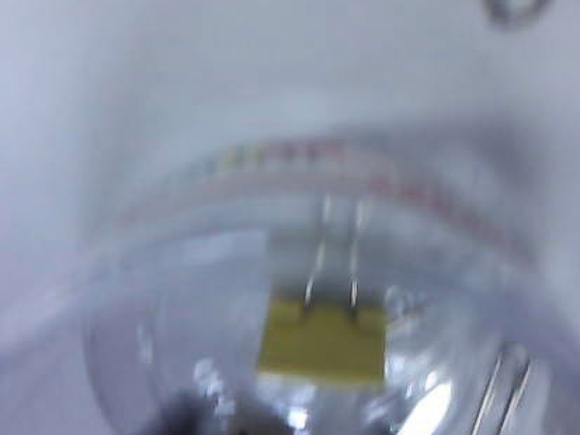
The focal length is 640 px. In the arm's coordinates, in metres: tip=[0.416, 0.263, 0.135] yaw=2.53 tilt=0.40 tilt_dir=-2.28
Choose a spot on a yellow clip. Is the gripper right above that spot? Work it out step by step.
Yellow clip: pixel (325, 343)
Where the gripper would land: (308, 296)
Gap right in the image ≈ 0.004 m
Gap up in the image ≈ -0.007 m
Image right, in the arm's axes = (cos(yaw), sin(yaw)) = (cos(2.53), sin(2.53)) = (-0.819, 0.574)
Image up, in the arm's axes = (-sin(yaw), cos(yaw)) = (-0.574, -0.819)
Move = gap right × image right + gap up × image up = 0.004 × (-0.819, 0.574) + (-0.007) × (-0.574, -0.819) = (0.001, 0.008) m
Goal = tip + move = (0.416, 0.263) + (0.001, 0.008) = (0.417, 0.271) m
Length of the move = √(0.001² + 0.008²) = 0.008 m
Lined up (within 0.02 m)? 0.008 < 0.02, so yes
